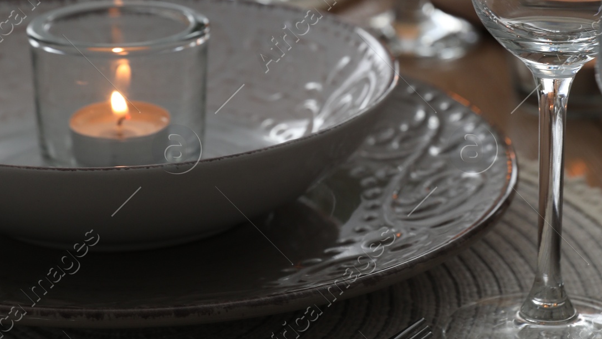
Width-wise, the lit tea light candle at <118, 133> comes in at 0.03 m.
The glass candle holder at <120, 84> measures 0.06 m across.
The glass candle holder at <120, 84> sits 0.76 m from the camera.
The distance between the lens and the lit tea light candle at <118, 133> is 0.75 m.
